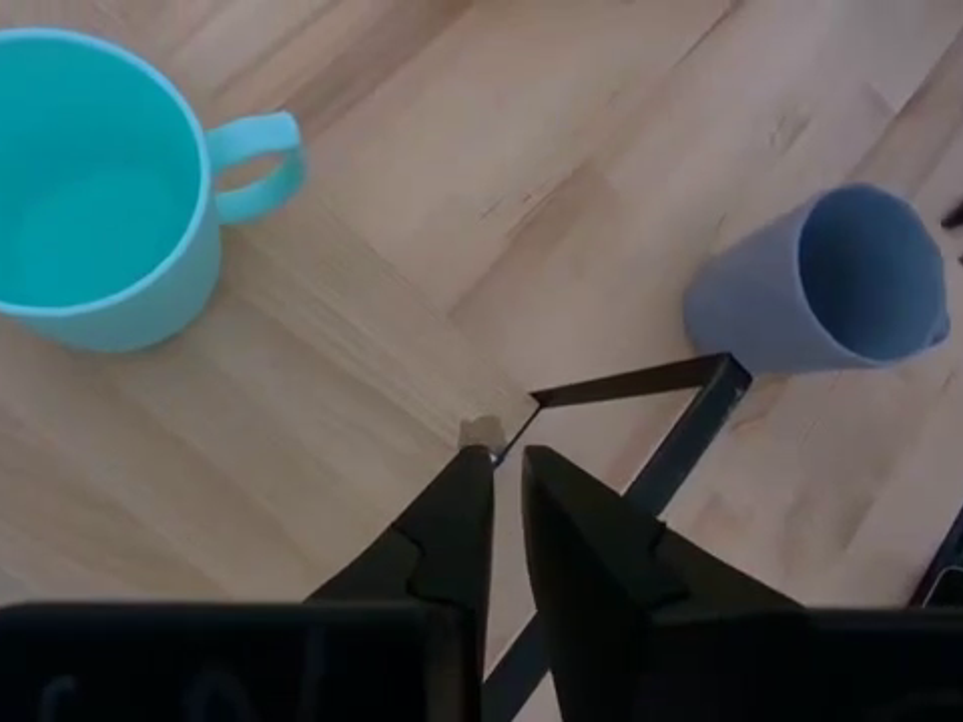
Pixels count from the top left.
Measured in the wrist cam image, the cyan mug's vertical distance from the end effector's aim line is 3.4 centimeters up.
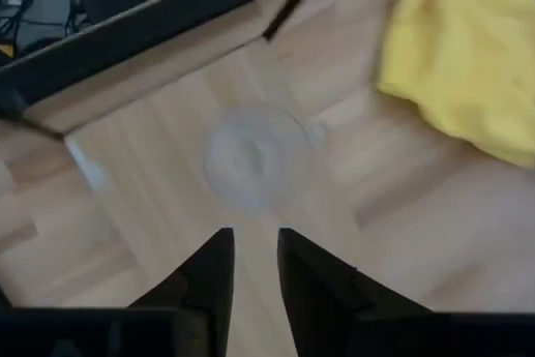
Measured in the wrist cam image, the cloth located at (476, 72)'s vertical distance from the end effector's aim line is 5.2 centimeters up.
